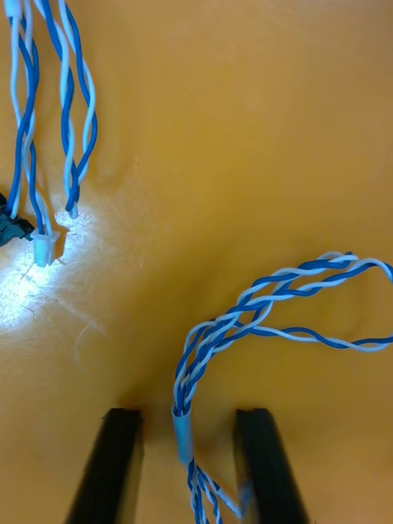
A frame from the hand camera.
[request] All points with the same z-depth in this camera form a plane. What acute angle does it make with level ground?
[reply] about 21 degrees
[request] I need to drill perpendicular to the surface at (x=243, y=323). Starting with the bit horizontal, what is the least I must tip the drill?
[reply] about 84 degrees
